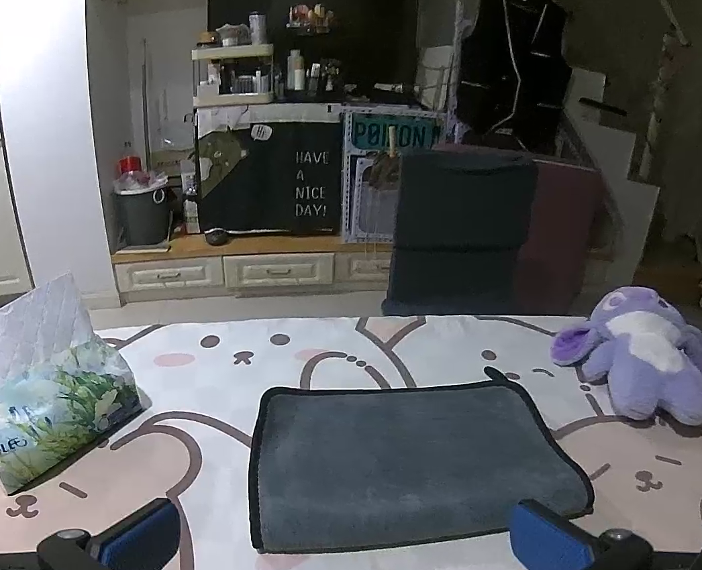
Give the depth of the purple plush toy at [649, 361] relative to the camera. Approx. 0.52 m.
If you measured straight from the spot at [188, 298] to the spot at [591, 80] with a ruler, what would you get? Approx. 2.07 m.
which is deeper the spot at [59, 24] or the tissue pack at [45, 408] The spot at [59, 24].
which one closer to camera, the spot at [394, 45] or the bunny-print tablecloth at [226, 361]? The bunny-print tablecloth at [226, 361].
Not the pixel distance, the real one: how far is the purple plush toy at [649, 361] from the spot at [125, 133]? Approx. 2.33 m.
At what distance from the camera does the spot at [591, 80] appear? Approx. 1.92 m.
